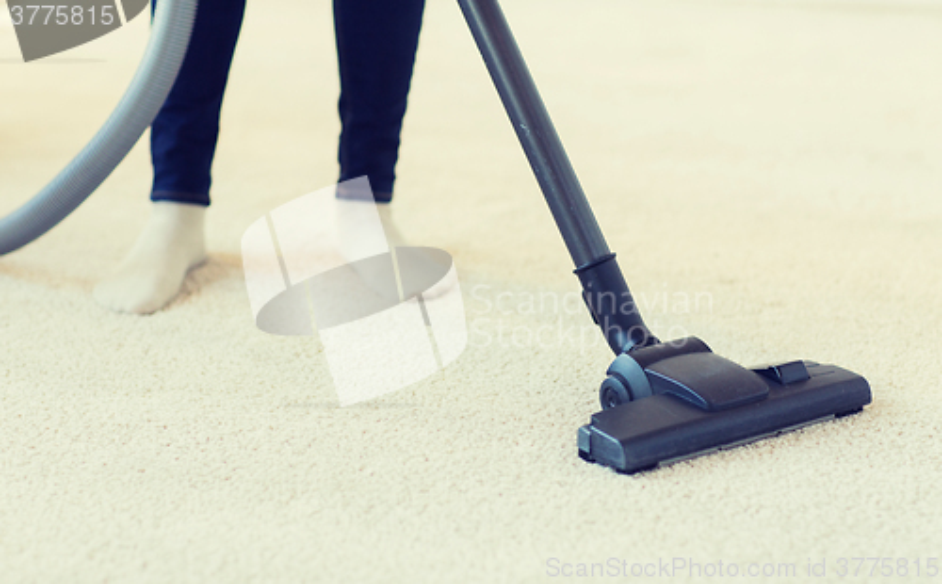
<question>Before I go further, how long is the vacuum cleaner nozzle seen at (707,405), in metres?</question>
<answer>Roughly 0.260m</answer>
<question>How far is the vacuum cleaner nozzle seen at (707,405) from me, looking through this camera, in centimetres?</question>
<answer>Roughly 113.5cm</answer>
